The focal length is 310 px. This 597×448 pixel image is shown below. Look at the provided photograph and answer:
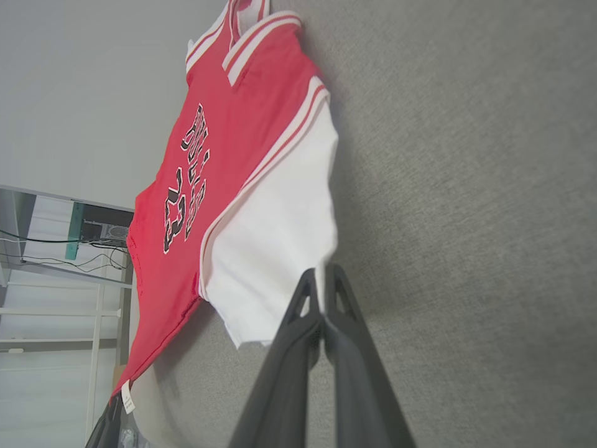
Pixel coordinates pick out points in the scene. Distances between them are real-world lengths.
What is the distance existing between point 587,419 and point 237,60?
0.24 meters

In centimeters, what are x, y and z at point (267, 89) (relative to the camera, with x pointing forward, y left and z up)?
(18.8, 1.9, 8.1)

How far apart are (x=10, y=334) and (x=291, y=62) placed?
225.7 cm

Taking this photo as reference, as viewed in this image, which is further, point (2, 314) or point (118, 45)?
point (2, 314)

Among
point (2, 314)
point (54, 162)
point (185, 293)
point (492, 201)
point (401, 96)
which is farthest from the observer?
point (2, 314)

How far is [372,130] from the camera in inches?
5.25

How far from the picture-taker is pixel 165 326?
279 mm

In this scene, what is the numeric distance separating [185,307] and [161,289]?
0.07 metres

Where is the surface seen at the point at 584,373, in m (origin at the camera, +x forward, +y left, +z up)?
(0.069, -0.070, -0.037)

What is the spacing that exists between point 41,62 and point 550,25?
0.89 meters

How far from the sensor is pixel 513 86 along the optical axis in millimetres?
89

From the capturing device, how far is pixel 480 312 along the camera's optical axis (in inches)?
3.59

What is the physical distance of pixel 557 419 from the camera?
71mm

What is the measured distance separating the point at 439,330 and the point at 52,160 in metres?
1.09

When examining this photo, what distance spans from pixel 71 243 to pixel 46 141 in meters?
0.61

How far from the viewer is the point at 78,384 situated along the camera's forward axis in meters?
1.80

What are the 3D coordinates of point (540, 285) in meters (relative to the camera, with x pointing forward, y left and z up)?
(0.079, -0.066, -0.017)

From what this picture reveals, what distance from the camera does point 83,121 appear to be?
0.80 metres

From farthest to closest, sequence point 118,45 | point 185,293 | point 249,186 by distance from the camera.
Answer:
1. point 118,45
2. point 185,293
3. point 249,186

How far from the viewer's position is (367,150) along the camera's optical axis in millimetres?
134

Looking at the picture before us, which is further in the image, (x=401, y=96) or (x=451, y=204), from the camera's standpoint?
(x=401, y=96)

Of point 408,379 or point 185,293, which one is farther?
point 185,293

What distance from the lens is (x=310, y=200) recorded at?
14.6 cm
